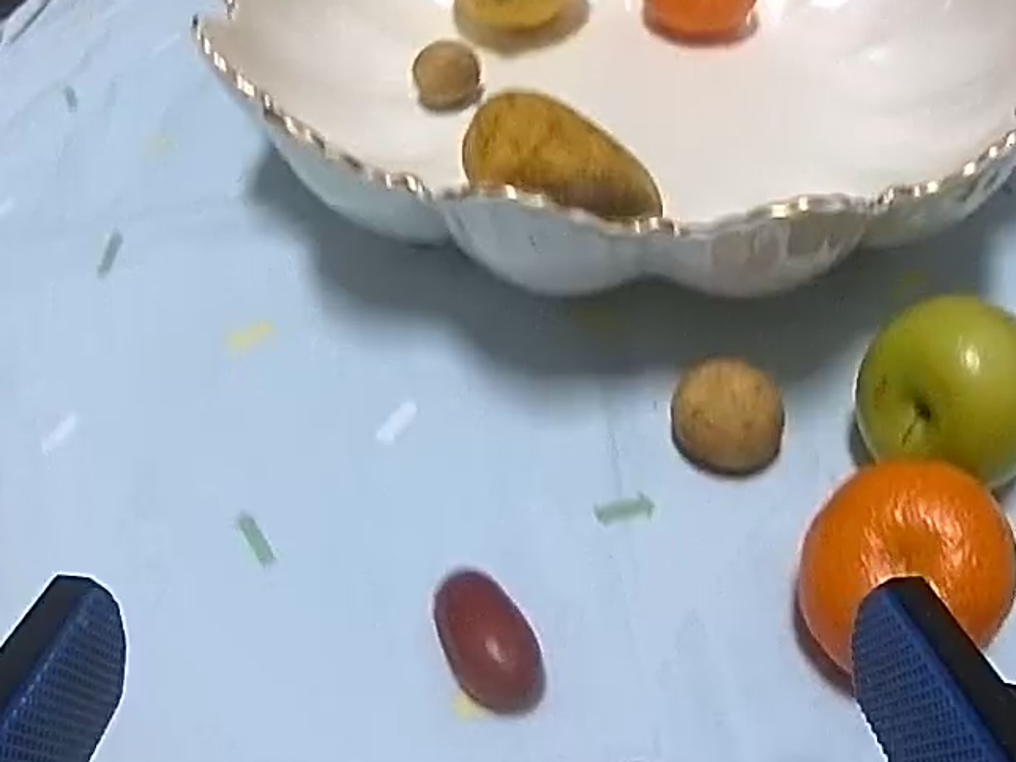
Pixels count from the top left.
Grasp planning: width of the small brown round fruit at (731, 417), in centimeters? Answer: Approx. 2.6 cm.
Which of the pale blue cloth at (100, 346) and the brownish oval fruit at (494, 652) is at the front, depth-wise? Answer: The brownish oval fruit.
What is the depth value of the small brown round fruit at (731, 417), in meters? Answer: Approx. 0.219 m.
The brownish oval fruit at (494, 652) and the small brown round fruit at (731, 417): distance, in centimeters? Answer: Approx. 7.7 cm.
